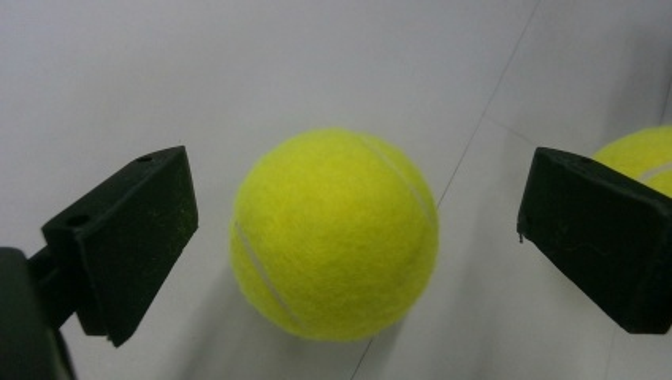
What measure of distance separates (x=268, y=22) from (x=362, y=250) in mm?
152

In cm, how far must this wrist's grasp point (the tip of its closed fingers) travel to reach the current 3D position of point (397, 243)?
3.2

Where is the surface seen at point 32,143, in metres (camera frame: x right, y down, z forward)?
(-0.125, -0.019, 0.140)

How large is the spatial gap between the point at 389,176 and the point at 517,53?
0.168m

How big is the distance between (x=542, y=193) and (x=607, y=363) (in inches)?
4.52

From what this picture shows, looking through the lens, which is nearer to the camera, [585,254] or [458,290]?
[585,254]

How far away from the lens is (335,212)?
0.265 ft

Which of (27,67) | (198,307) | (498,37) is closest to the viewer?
(198,307)

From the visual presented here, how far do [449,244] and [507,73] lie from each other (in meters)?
0.112

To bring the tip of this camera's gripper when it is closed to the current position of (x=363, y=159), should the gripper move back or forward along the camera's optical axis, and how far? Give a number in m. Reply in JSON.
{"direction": "back", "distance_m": 0.019}

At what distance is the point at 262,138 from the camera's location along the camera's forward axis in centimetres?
15.7

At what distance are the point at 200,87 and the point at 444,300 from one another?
14.5 centimetres

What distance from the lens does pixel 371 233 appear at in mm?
81

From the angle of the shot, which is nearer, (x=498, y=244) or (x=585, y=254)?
(x=585, y=254)

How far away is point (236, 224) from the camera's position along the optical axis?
0.307 ft

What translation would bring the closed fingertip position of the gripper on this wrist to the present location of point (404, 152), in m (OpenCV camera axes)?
(0.029, -0.013, 0.058)

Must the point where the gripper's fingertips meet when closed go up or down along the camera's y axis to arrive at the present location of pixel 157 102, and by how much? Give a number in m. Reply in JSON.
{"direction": "up", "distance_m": 0.036}

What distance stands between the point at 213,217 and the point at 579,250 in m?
0.122

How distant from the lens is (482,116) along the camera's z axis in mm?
181

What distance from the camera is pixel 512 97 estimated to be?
18.9cm

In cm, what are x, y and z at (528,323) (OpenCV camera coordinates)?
(8.1, 5.6, 14.4)

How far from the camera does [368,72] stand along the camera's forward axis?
181 mm

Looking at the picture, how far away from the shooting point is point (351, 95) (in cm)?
17.3

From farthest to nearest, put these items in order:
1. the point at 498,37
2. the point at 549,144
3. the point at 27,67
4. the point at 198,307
the point at 498,37
the point at 549,144
the point at 27,67
the point at 198,307

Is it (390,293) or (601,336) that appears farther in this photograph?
(601,336)

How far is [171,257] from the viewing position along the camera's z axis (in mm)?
81

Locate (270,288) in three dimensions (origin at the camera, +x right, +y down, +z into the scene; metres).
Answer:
(-0.017, 0.025, 0.087)
